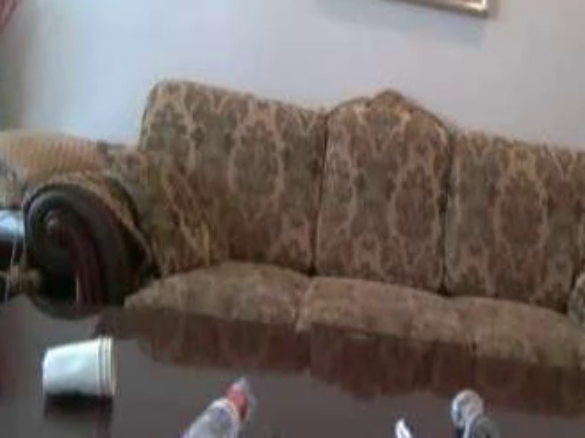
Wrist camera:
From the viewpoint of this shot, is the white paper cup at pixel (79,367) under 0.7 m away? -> no
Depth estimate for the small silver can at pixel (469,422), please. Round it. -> Around 1.0 m.
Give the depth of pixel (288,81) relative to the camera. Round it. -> Close to 2.8 m.
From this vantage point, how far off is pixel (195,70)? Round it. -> Maybe 2.8 m.
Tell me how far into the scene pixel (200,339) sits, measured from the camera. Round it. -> Close to 1.4 m.
